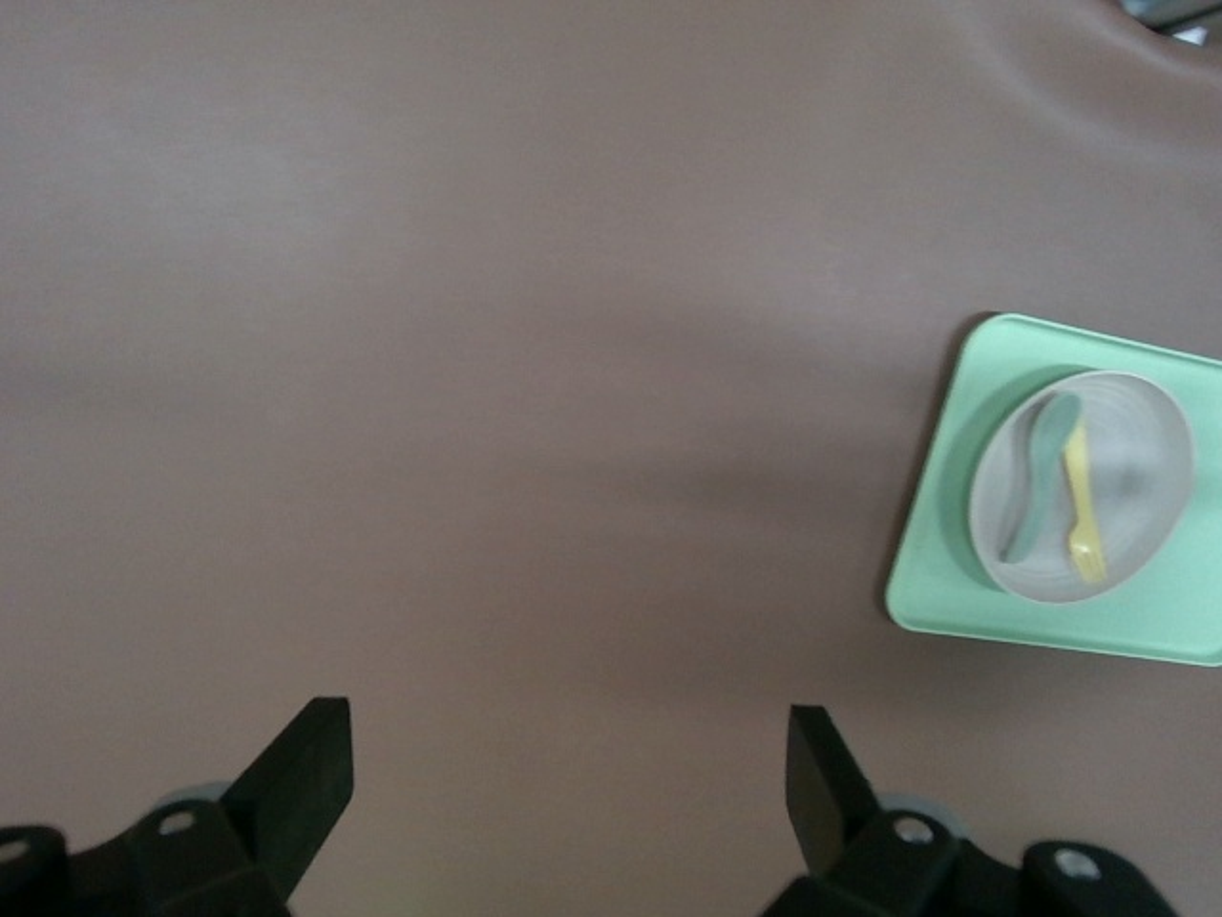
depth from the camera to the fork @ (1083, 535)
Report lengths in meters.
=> around 0.610 m
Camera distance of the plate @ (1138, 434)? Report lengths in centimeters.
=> around 59.6 cm
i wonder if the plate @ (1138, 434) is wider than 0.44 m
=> no
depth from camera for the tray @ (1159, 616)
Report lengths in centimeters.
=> around 66.1 cm
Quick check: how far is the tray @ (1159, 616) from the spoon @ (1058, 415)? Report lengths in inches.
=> around 9.7 in
